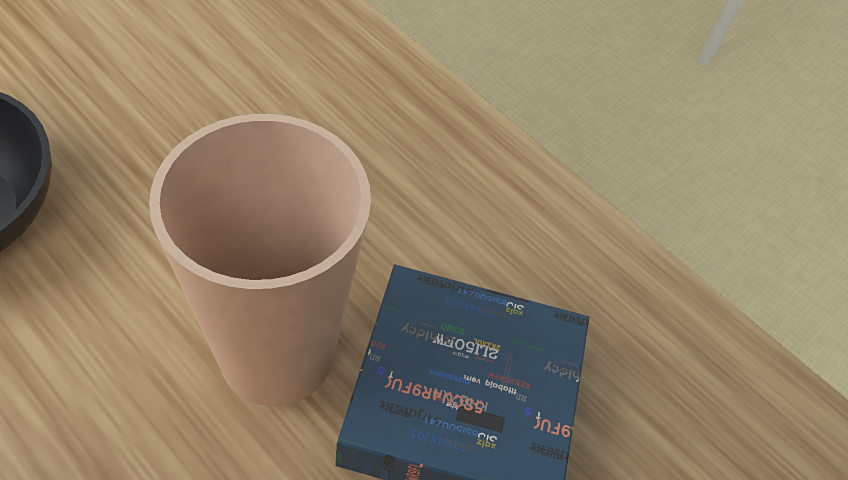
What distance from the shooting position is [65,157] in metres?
0.389

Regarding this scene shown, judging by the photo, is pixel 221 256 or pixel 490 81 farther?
pixel 490 81

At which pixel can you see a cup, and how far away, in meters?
(264, 229), 0.312 meters

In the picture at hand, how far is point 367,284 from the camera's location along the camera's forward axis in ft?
1.206

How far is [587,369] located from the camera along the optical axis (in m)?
0.356

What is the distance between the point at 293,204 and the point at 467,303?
0.275ft

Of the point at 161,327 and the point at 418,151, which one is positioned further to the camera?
the point at 418,151

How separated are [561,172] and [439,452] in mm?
172

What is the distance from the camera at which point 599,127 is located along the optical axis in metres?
1.554

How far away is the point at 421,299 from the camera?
13.20 inches

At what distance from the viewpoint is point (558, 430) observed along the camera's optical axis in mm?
310

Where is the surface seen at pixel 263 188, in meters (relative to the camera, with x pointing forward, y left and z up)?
(0.295, 0.057, 0.018)

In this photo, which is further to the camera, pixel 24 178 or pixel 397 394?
pixel 24 178

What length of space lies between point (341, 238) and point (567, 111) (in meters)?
1.334

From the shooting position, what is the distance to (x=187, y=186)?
0.270m

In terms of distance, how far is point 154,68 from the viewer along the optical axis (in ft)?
1.396

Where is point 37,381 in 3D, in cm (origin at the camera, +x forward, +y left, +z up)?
(32.7, 15.3, -5.6)

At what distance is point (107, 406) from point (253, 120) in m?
0.136
